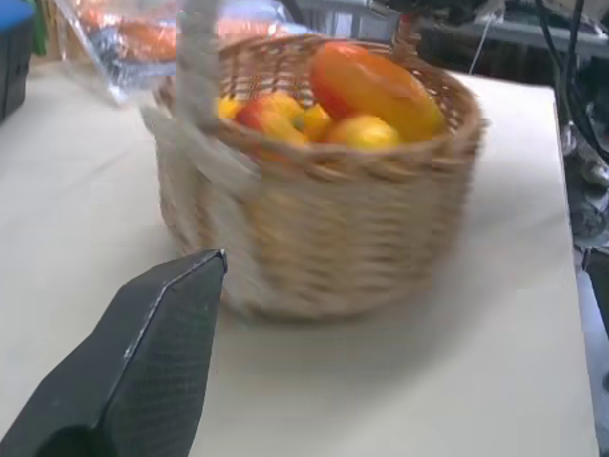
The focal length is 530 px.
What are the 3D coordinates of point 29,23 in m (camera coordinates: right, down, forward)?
(-0.251, -0.189, 0.498)

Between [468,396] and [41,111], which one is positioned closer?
[468,396]

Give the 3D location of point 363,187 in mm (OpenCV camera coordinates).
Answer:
(27, -19, 236)

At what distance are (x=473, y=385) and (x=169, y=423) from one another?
0.753ft

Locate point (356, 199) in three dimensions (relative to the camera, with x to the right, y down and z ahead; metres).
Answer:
(0.024, -0.013, 0.239)

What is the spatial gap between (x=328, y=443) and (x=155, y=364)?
0.187 meters

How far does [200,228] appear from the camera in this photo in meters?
0.273

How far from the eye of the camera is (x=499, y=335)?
11.85 inches

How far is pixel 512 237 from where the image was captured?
1.279 feet

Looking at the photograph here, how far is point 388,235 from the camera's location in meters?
0.260

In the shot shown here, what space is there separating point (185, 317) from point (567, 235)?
0.389 metres

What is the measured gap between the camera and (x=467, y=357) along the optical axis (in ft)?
0.929

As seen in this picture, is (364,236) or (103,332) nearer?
(103,332)

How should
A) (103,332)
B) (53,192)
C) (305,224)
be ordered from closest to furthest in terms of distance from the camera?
1. (103,332)
2. (305,224)
3. (53,192)

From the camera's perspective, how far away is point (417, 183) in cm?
24.8

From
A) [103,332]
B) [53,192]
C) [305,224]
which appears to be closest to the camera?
[103,332]

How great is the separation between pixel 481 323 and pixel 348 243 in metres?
0.112

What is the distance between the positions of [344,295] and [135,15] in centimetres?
49.9

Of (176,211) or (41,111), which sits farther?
(41,111)

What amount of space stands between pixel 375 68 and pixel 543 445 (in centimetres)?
23.2

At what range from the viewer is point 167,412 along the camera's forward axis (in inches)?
2.81

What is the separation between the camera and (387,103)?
322mm

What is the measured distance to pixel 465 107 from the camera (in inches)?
12.65
